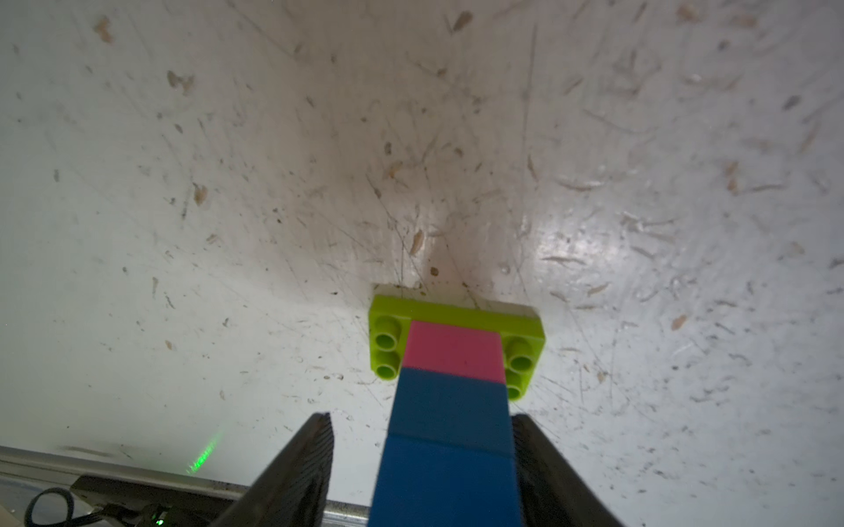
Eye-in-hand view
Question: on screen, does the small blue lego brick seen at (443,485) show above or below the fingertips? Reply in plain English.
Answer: In the camera image, the small blue lego brick seen at (443,485) is below the fingertips.

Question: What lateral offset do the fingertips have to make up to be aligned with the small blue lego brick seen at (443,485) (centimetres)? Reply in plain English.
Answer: The left/right gap between the gripper fingers and the small blue lego brick seen at (443,485) measures 0.5 cm to the right.

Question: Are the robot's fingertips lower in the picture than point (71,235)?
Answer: Yes.

